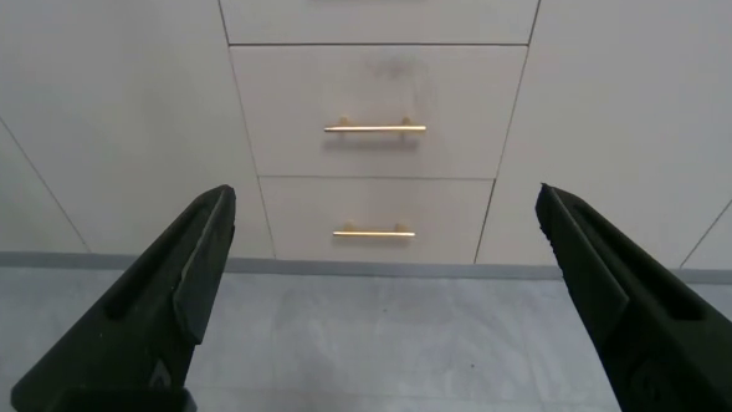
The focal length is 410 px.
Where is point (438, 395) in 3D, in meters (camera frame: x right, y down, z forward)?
(0.127, 0.333, 0.715)

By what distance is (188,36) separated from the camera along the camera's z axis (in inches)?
22.01

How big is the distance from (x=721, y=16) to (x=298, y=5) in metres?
0.552

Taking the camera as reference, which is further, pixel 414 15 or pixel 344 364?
pixel 344 364

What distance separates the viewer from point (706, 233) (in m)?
0.825

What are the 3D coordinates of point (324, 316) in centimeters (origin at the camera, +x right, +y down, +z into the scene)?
(-8.2, 22.0, 80.9)

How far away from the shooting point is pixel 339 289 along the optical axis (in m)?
0.856

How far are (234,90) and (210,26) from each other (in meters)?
0.095

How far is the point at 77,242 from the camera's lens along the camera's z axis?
2.851 feet

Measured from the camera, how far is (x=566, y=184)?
2.373 feet

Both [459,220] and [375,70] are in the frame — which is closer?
[375,70]

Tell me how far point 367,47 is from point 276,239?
0.434 metres

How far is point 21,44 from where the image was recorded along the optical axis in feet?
1.862

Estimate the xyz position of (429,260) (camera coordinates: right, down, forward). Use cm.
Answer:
(13.6, 11.8, 88.1)

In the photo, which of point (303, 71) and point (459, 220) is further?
point (459, 220)

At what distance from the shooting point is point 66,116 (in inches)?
25.58

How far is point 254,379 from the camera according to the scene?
0.715 m

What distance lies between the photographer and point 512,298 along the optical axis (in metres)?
0.854

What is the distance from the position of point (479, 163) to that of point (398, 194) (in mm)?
153

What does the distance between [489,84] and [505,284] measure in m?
0.459

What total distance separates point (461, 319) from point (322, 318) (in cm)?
27.8
